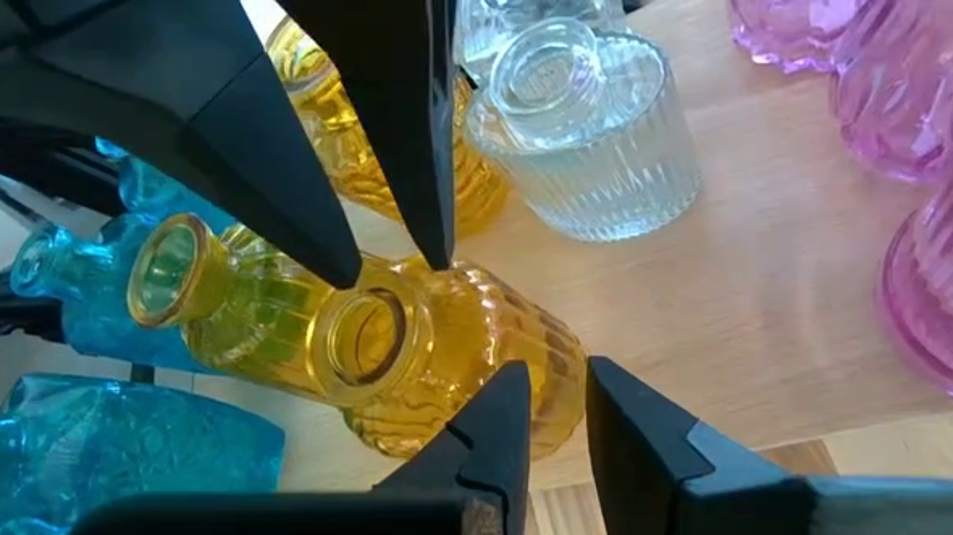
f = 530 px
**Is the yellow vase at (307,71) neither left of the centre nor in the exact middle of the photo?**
No.

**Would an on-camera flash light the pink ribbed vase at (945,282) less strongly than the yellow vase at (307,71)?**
No.

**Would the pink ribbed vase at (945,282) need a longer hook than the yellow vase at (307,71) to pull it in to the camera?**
No.

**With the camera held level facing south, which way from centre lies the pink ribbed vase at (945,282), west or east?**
West.

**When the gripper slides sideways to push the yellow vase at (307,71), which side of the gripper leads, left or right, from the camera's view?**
Left.

